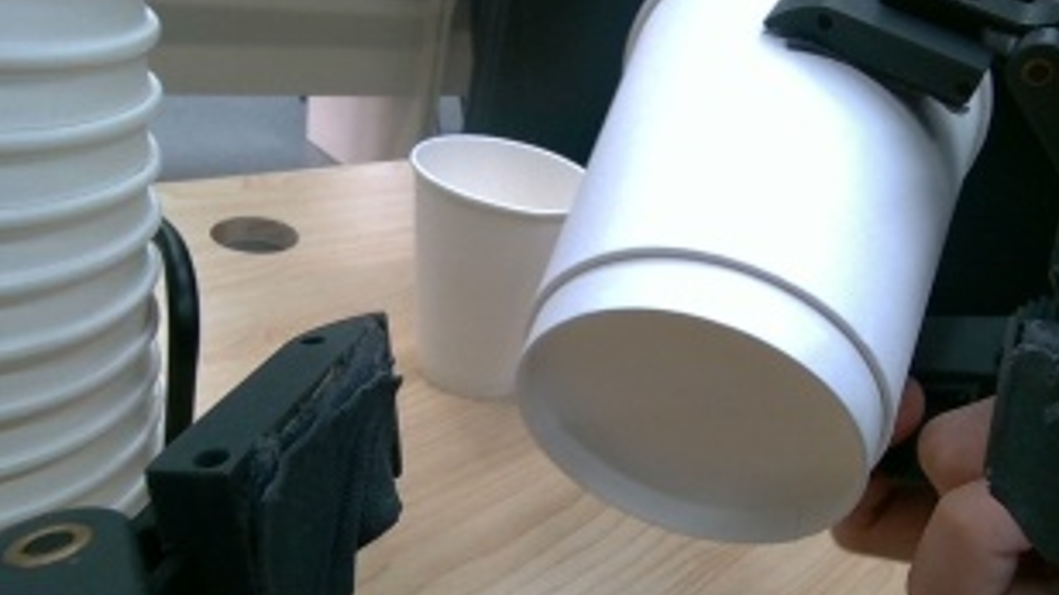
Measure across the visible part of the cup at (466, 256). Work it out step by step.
True size ≈ 12.4 cm
Opposite edges: (427, 377), (504, 141)
Size in pixels = √((504 − 427)² + (377 − 141)²) = 248 px
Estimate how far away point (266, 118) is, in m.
2.41
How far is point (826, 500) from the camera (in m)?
0.12
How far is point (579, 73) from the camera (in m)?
1.57
